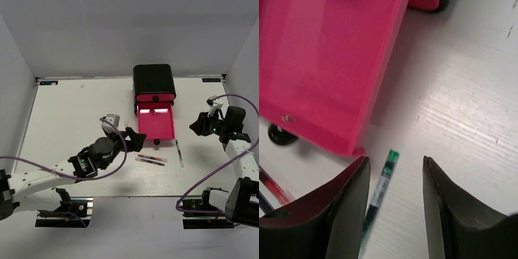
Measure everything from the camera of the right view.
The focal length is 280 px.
[request] Along the approach vector, what's the offset from the TCP to the pulled-out drawer at (314, 48)?
a) 15.3 inches
b) 6.5 inches
c) 10.0 inches
[reply] b
[request] To get my fingers lined up with the pulled-out drawer at (314, 48), which way and how far do I move sideways?
a) left: 3.5 inches
b) right: 3.5 inches
[reply] a
